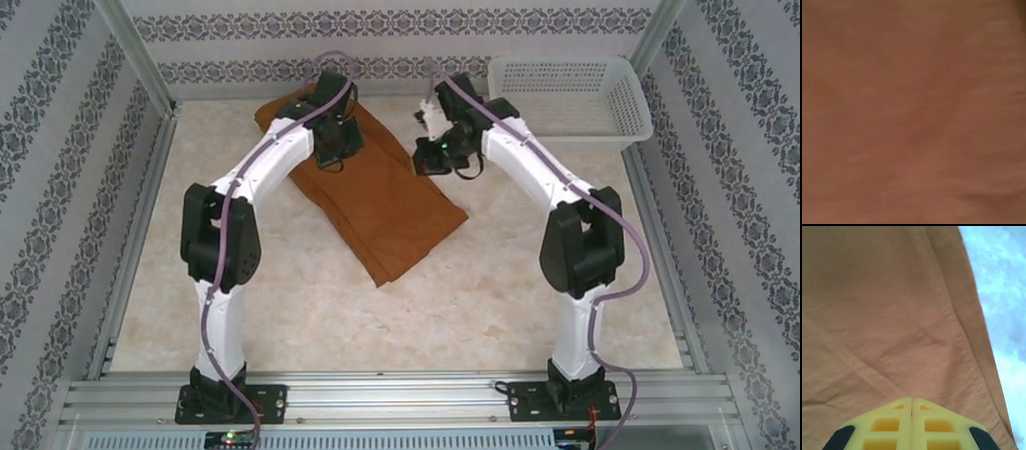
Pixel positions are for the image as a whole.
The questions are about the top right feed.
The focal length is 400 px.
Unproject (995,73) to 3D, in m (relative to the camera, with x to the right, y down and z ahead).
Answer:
(0.044, -0.020, 0.219)

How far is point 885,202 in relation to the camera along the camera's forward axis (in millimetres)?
236

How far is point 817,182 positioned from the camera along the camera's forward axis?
25.1 cm

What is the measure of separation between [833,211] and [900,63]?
0.101 meters

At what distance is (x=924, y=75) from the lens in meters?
0.235

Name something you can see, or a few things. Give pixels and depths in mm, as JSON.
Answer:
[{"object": "long pants", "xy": [879, 111], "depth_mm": 244}]

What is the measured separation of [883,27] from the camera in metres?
0.246

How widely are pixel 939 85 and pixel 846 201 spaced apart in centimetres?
9.1

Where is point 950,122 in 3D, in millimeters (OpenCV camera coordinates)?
(20, 7, 225)

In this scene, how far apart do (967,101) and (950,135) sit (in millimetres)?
21

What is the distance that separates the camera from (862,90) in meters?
0.248

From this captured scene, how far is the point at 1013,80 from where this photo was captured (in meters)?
0.215

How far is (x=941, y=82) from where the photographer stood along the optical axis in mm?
230

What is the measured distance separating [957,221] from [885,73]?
97mm

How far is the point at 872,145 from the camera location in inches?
9.59
